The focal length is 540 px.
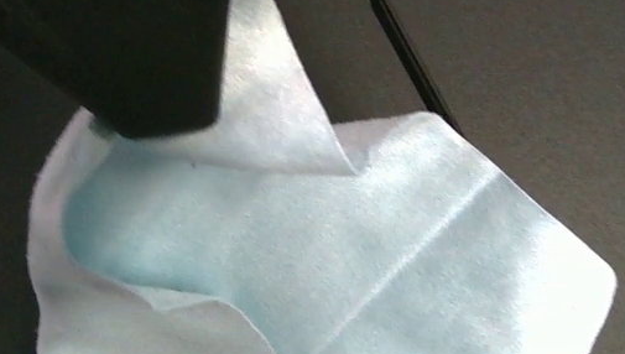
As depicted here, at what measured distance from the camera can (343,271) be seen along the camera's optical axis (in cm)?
12.6

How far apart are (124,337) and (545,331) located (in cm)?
9.4

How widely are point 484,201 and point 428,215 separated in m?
0.015

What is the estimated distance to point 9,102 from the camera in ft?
0.443

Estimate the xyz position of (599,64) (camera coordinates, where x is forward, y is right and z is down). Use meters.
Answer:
(0.153, 0.080, -0.032)

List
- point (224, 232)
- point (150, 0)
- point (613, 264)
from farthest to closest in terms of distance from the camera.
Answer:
1. point (613, 264)
2. point (224, 232)
3. point (150, 0)

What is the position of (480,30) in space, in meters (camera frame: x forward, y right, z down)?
(0.153, 0.047, -0.042)

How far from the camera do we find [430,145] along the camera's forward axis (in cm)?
13.6

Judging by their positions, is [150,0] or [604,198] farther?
[604,198]

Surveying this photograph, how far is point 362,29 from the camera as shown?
150 millimetres

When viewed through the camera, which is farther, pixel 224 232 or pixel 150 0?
pixel 224 232

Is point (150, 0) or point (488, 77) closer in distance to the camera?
point (150, 0)

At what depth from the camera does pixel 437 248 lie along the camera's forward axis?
0.130 metres

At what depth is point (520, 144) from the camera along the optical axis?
0.145m

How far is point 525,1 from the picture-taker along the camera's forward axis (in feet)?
0.514

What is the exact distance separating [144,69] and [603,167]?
129 mm

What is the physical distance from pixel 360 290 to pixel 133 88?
8.2cm

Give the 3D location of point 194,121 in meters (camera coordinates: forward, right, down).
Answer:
(0.066, -0.015, -0.007)

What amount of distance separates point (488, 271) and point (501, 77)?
5.4 centimetres

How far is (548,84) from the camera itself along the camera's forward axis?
0.150 meters

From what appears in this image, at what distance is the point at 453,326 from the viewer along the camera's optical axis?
0.126m

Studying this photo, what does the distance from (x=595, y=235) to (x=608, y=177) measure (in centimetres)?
1.6

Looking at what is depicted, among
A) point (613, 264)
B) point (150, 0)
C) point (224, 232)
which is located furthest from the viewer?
point (613, 264)
